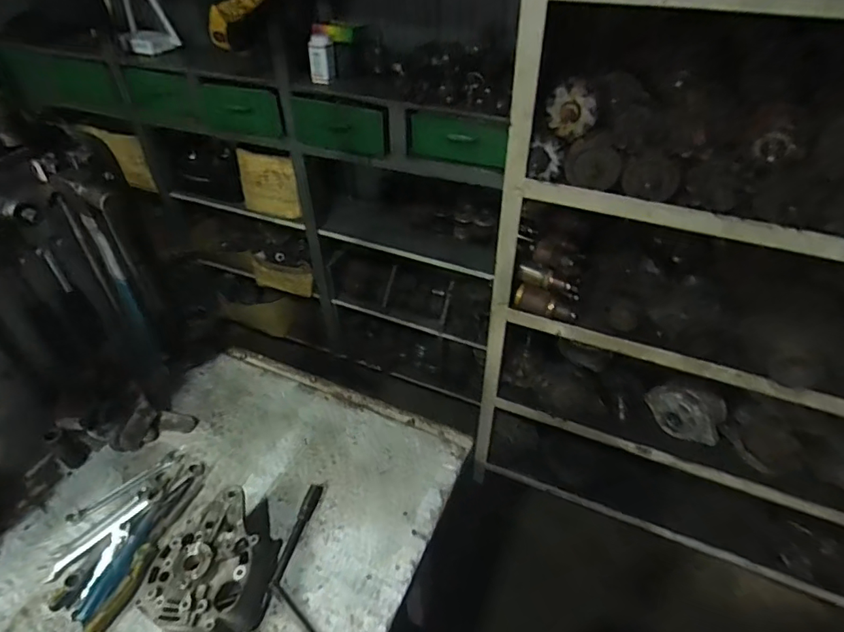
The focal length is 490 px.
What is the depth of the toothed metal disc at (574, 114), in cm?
83.4
